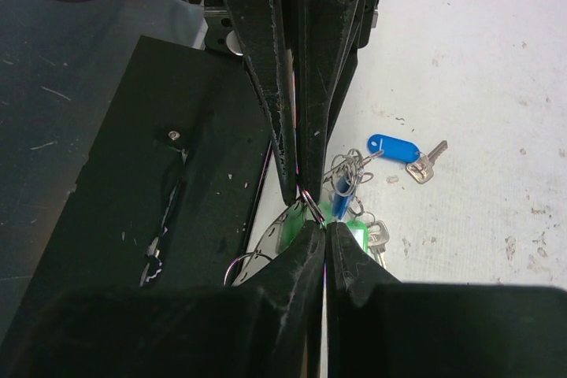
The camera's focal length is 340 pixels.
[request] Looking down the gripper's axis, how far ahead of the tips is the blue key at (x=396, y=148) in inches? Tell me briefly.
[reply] Still 5.8 inches.
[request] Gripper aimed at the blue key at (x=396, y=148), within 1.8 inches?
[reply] No
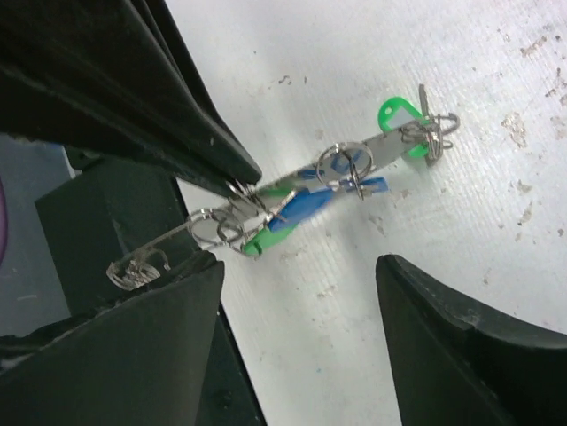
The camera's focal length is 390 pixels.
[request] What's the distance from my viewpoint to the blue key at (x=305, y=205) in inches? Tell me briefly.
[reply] 6.3 inches from the camera.
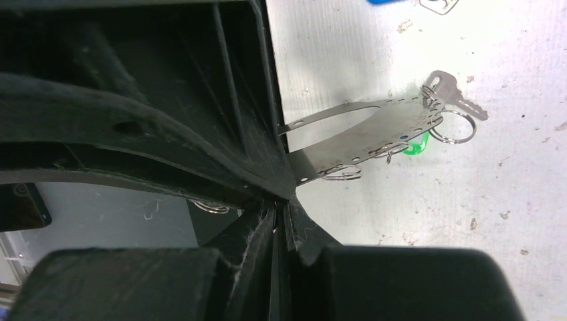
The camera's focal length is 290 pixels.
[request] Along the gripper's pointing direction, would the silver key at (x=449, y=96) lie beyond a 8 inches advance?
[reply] No
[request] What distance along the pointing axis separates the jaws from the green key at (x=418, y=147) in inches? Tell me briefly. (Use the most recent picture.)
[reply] 3.2 inches from the fingertips.
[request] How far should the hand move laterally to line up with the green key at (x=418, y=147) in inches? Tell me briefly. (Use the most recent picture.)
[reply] 4.6 inches to the right, approximately.
